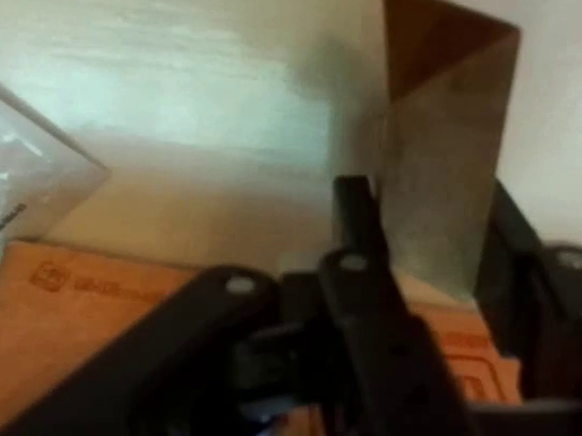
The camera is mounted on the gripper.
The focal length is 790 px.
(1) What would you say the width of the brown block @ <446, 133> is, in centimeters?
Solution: Maybe 2.2 cm.
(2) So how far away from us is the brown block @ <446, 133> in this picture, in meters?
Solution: Approximately 0.134 m.
